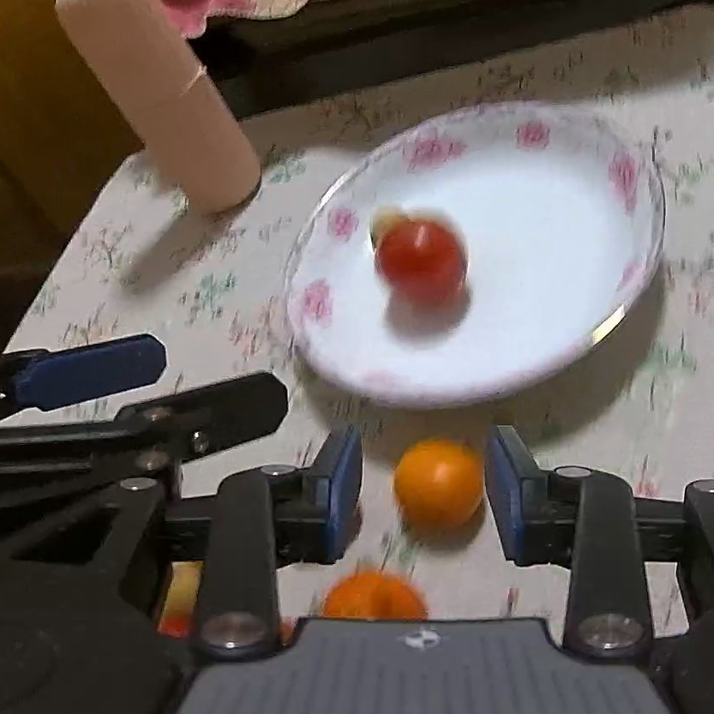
Q: The tall pink cylinder at <112, 16>, the red tomato at <422, 256>: which is bigger in real life?
A: the red tomato B: the tall pink cylinder
A: B
Q: in the image, relative to the red tomato at <422, 256>, is the tall pink cylinder at <112, 16> left or right?
A: left B: right
A: A
Q: If the plate at <555, 206> were slid to the tall pink cylinder at <112, 16>, which way would it move in the image, down or up?
A: down B: up
A: B
